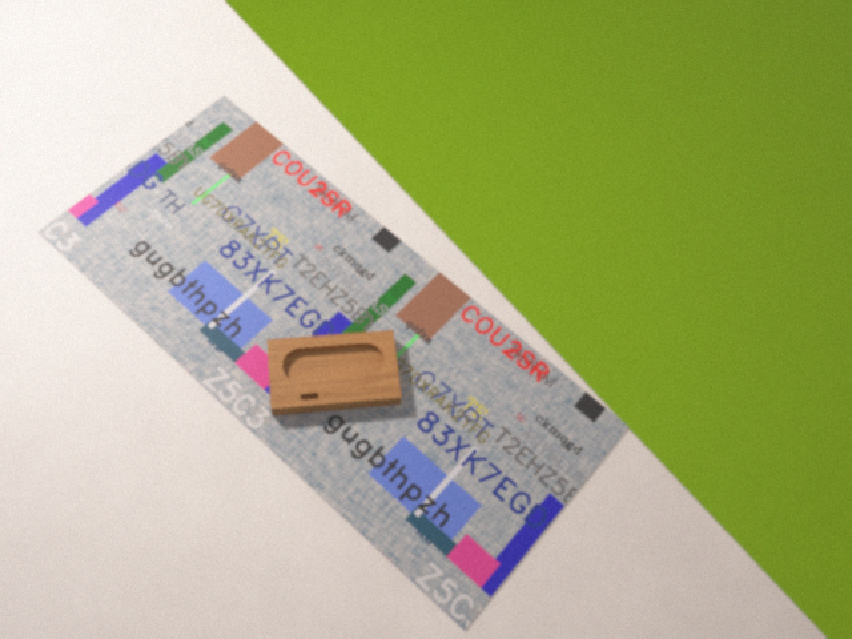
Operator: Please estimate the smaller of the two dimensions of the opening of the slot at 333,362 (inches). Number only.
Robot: 1.3
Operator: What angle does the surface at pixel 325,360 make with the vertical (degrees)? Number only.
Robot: 90
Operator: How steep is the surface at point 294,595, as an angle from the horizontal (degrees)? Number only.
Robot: 0
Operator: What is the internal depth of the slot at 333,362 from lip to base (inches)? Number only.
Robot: 0.3
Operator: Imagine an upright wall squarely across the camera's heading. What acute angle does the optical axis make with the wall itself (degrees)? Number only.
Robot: 26
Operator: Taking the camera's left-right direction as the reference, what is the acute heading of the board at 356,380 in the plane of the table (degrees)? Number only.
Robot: 7
